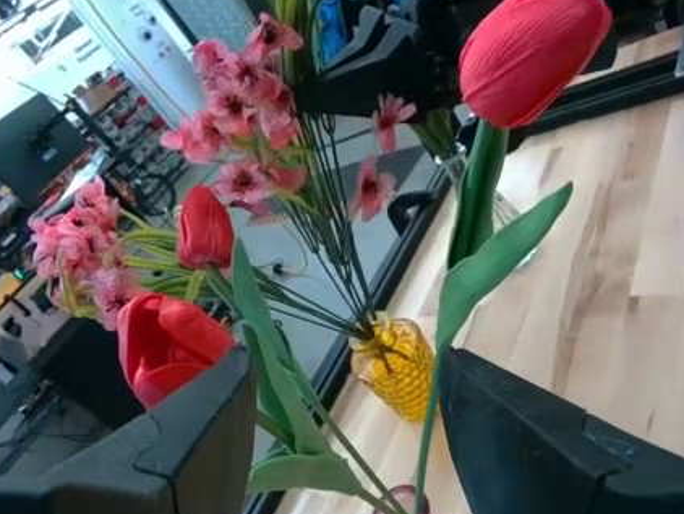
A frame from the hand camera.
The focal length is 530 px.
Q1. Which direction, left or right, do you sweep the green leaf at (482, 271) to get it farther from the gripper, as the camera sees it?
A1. right

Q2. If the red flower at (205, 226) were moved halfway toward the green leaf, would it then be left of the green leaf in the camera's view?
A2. yes

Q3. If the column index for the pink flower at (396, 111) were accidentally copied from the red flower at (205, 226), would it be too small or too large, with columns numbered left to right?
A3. too small

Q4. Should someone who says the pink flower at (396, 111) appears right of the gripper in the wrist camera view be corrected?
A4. no

